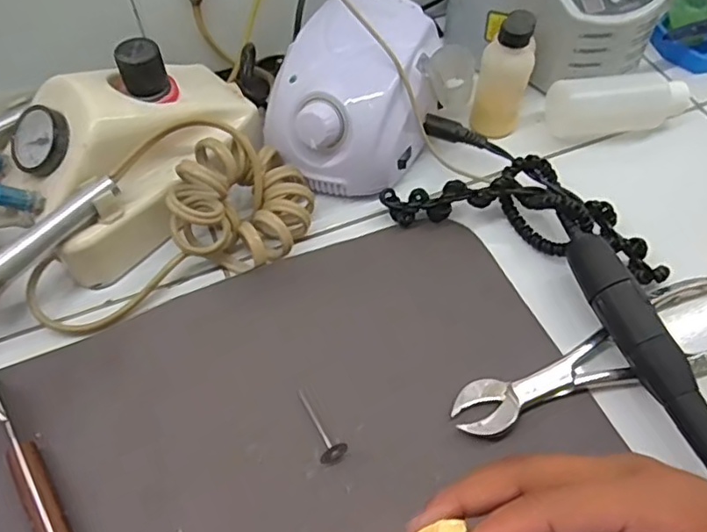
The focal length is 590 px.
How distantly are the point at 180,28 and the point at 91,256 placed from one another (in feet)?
0.68

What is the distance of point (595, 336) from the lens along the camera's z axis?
0.35 metres

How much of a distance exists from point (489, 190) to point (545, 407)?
143 millimetres

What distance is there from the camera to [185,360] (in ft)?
1.14

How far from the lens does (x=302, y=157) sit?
398 millimetres

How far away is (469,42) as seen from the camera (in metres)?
0.49

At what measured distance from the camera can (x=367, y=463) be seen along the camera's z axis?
31.2 cm

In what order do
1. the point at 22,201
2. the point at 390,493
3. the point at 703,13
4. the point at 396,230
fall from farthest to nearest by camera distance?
the point at 703,13
the point at 396,230
the point at 22,201
the point at 390,493

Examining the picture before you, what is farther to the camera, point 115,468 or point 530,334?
point 530,334

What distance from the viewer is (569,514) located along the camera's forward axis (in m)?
0.21

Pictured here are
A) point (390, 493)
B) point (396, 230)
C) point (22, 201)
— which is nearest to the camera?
point (390, 493)

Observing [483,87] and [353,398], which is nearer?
[353,398]

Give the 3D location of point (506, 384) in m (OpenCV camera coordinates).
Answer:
(0.087, 0.067, 0.331)

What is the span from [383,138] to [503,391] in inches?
7.06

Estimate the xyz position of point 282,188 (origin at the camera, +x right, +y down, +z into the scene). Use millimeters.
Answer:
(-47, -51, 387)

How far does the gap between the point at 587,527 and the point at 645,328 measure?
0.482 feet

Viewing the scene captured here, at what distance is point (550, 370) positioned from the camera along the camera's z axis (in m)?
0.34

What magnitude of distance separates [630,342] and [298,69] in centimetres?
26.8

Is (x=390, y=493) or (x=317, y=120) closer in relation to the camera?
(x=390, y=493)

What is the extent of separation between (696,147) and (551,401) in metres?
0.30

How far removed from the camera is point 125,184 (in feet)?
1.21

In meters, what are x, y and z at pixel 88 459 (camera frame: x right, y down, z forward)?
(-0.141, 0.103, 0.316)

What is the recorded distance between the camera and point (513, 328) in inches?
14.06
